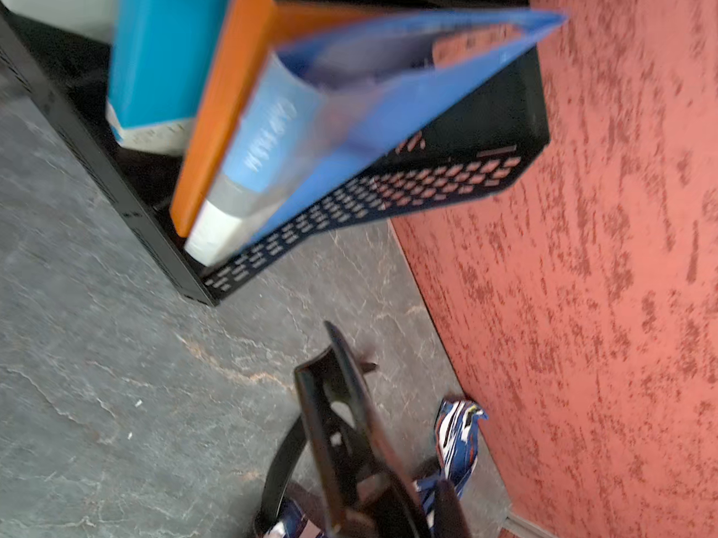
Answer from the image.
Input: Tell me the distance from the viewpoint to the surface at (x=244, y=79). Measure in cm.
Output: 16.2
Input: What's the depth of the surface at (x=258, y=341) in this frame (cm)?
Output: 46.0
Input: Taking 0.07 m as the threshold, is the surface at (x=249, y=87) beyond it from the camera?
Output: yes
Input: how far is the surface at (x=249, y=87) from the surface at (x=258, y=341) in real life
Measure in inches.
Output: 13.3
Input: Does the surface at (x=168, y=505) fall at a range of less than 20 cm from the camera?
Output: no
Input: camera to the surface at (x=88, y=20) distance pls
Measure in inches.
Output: 11.6
